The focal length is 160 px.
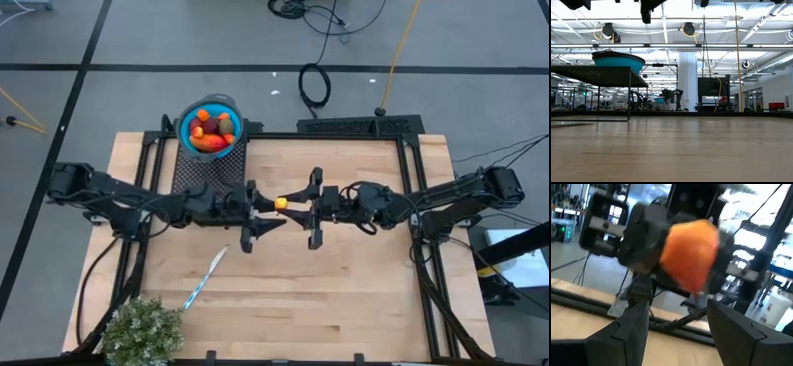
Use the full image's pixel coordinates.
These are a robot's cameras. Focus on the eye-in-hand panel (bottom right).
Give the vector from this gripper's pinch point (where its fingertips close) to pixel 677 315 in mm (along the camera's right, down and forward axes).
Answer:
(22, 165, 635)

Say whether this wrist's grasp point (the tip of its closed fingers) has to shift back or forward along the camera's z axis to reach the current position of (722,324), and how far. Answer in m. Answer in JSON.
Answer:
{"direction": "back", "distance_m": 0.025}

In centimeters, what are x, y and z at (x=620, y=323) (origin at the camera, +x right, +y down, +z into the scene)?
(-2.3, 2.1, 7.0)

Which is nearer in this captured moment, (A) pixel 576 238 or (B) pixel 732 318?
(B) pixel 732 318

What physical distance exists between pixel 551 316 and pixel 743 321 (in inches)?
22.75

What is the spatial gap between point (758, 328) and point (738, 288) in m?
0.117

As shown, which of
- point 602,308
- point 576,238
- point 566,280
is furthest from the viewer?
point 576,238

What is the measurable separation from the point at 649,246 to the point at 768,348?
0.084 m

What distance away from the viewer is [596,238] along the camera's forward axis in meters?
0.160

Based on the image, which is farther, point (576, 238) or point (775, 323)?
point (576, 238)

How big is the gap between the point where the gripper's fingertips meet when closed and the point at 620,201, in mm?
114

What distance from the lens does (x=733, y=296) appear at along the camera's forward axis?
17.2 centimetres

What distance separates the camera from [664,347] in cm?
52.6

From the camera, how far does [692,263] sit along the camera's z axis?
0.259 ft

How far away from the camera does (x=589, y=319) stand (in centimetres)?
52.1

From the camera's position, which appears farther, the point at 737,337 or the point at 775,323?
the point at 775,323

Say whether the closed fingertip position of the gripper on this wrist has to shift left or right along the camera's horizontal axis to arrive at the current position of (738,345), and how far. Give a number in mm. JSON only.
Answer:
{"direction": "right", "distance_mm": 25}

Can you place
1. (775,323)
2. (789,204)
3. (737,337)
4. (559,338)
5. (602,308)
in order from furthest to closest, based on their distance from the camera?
(775,323)
(602,308)
(789,204)
(559,338)
(737,337)

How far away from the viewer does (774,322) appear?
11.375ft

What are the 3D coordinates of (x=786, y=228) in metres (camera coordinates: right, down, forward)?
(0.344, -0.139, 0.511)

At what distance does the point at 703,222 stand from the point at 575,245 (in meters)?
5.179

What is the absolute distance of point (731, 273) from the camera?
6.60 inches

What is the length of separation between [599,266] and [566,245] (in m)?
1.484

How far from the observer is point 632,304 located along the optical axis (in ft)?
1.900

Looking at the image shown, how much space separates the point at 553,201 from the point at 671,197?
5258 mm

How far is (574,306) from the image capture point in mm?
545

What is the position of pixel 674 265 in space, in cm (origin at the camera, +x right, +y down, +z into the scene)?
(0.1, -0.5, 8.1)
